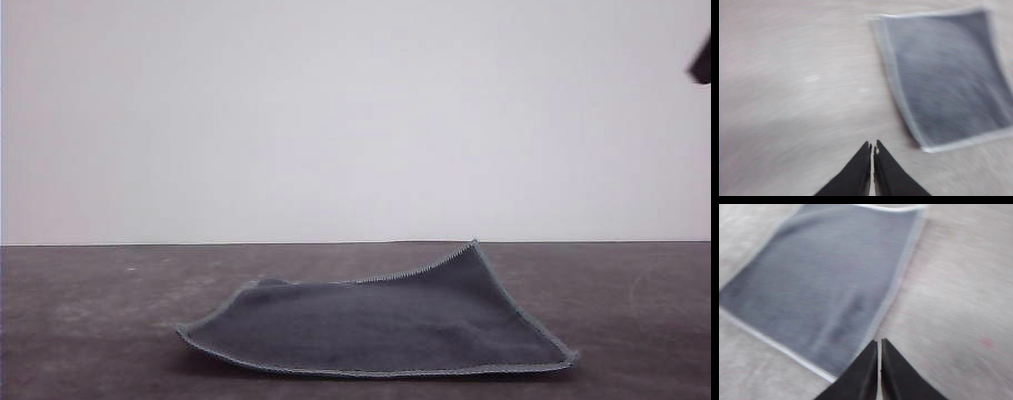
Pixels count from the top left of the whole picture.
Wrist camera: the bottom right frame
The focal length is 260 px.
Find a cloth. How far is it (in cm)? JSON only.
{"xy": [825, 277], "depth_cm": 35.3}
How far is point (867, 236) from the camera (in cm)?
38.3
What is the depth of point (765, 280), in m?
0.364
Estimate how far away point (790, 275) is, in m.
0.363
